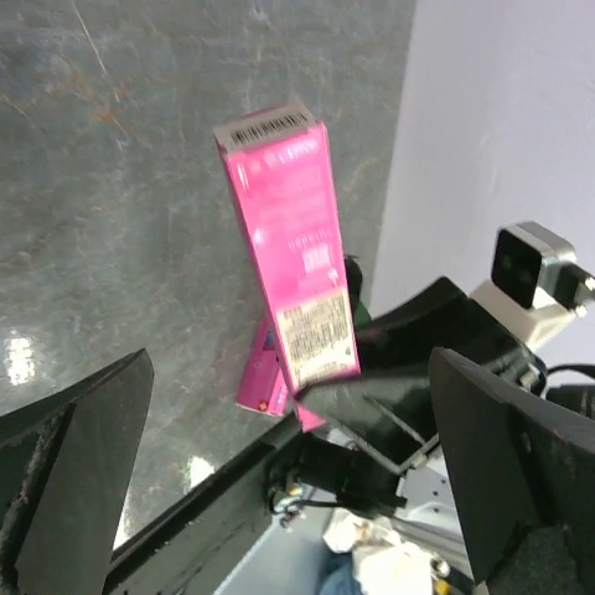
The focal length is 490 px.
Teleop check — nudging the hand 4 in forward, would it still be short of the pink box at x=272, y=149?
No
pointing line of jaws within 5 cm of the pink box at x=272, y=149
Yes
